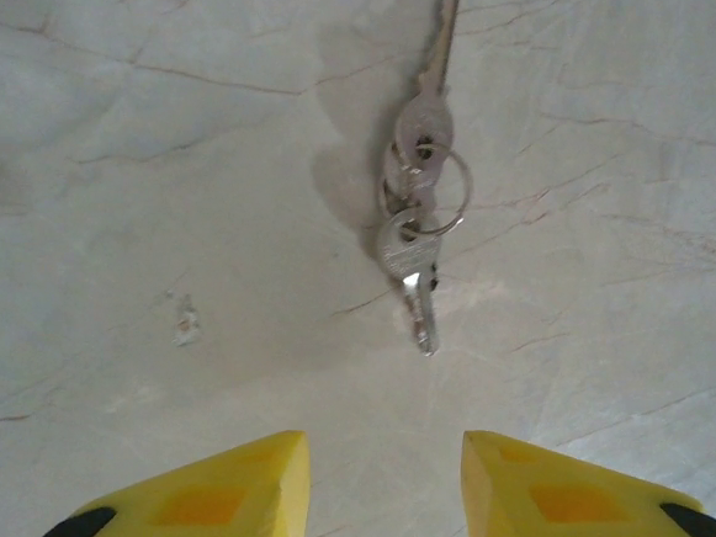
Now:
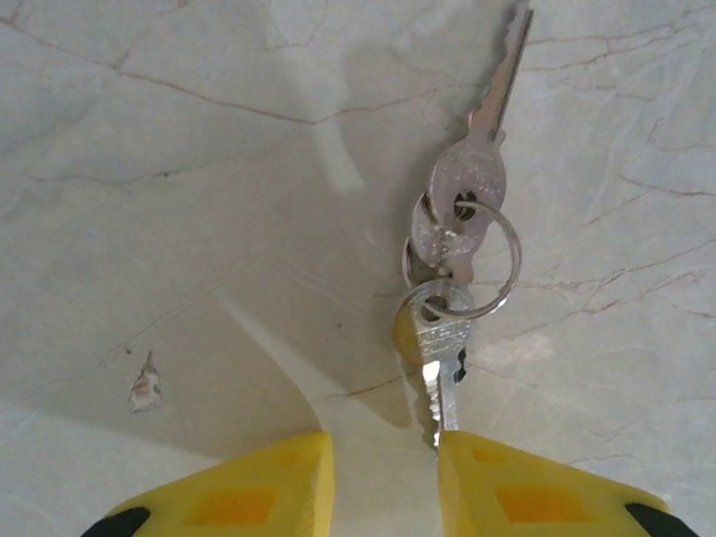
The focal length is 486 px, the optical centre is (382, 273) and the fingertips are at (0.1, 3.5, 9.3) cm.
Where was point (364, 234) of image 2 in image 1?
[347, 179]
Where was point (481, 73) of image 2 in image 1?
[425, 40]
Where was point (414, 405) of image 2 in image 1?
[400, 312]
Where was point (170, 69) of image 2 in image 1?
[178, 59]
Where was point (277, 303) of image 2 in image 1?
[285, 243]
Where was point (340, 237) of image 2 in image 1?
[329, 183]
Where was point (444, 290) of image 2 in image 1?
[415, 216]
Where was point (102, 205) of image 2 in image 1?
[135, 178]
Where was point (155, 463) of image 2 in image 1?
[201, 386]
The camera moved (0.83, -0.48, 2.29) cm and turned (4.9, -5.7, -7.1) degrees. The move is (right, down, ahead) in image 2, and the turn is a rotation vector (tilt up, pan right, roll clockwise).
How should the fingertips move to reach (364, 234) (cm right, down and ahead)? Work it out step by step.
Match in image 1: (347, 179)
Lens distortion: small
Without the rotation = (347, 179) rotated by (-4.9, 5.7, 7.1) degrees = (405, 221)
Shift in x = 405 - 364 = 41 px
Pixels from centre = 405 - 382 = 23 px
Depth = (focal length * move right - pixels from centre * move ahead) / shift = (486 * 0.83 - 23 * 2.29) / 41 = (403.38 - 52.67) / 41 = 350.71 / 41 = 8.6 cm
Right of the camera = (x - centre x) * depth / focal length = (364 - 382) * 8.6 / 486 = -0.3 cm
Down from the camera = (y - centre y) * depth / focal length = (234 - 273) * 8.6 / 486 = -0.7 cm
From the fingertips = (right, down, depth) - fingertips = (-0.3, -0.7, 8.6) - (0.1, 3.5, 9.3) = (-0.4, -4.2, -0.7) cm
Between the fingers? no
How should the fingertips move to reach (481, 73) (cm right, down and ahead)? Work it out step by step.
Match in image 1: (425, 40)
Lens distortion: small, but there's too little parallax to triangulate reliably
Depth by eye ~ 8.2 cm
Right of the camera = (x - centre x) * depth / focal length = (481 - 382) * 8.2 / 486 = 1.7 cm
Down from the camera = (y - centre y) * depth / focal length = (73 - 273) * 8.2 / 486 = -3.4 cm
From the fingertips = (right, down, depth) - fingertips = (1.7, -3.4, 8.2) - (0.1, 3.5, 9.3) = (1.6, -6.9, -1.1) cm
Between the fingers? no
